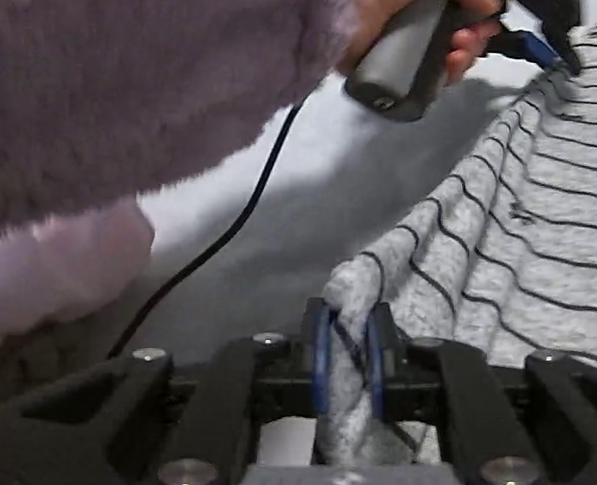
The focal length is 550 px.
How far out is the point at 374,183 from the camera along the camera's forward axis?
0.33 meters

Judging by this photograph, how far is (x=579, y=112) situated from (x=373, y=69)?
17.7 centimetres

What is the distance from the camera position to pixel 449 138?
1.147ft

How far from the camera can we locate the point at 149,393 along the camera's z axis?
0.08m

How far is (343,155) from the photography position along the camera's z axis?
1.178 ft

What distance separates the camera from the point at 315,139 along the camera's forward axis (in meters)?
0.38

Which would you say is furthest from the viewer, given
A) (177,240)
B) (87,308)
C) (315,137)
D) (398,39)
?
(315,137)

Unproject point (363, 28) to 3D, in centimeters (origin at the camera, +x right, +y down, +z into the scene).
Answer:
(2.8, -9.7, 23.4)

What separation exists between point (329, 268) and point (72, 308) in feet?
0.45

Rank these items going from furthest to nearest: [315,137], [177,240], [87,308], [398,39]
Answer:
[315,137], [177,240], [87,308], [398,39]

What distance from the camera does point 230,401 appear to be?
7.9 centimetres

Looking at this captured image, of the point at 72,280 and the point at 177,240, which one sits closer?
the point at 72,280

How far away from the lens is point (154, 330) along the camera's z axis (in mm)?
274

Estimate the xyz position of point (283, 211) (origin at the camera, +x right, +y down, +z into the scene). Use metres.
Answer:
(-0.009, -0.019, 0.327)

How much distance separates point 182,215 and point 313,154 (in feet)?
0.32

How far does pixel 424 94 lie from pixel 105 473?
0.22 meters

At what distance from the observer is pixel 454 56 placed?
0.884ft

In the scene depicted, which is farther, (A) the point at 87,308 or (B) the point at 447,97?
(B) the point at 447,97

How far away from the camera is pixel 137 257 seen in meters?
0.28

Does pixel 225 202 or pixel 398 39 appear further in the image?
pixel 225 202

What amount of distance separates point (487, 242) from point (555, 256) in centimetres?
3.6

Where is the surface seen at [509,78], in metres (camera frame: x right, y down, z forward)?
(0.166, -0.128, 0.395)

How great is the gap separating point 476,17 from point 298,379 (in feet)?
0.80
